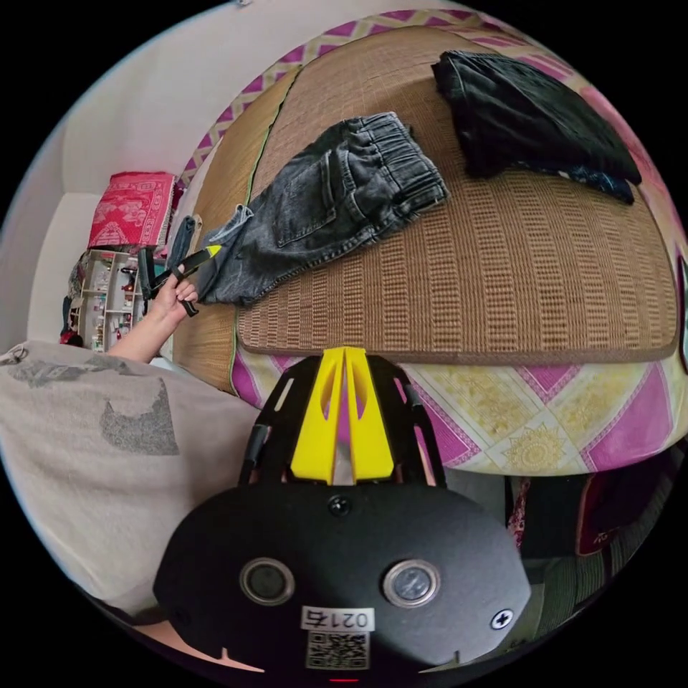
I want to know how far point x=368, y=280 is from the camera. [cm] 30.5 centimetres
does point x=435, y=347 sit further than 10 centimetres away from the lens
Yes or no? yes
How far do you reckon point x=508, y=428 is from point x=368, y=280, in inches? 11.7 inches
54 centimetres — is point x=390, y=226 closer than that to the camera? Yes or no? yes
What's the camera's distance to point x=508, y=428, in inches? 8.3 inches
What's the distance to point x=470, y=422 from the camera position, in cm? 23.9 centimetres
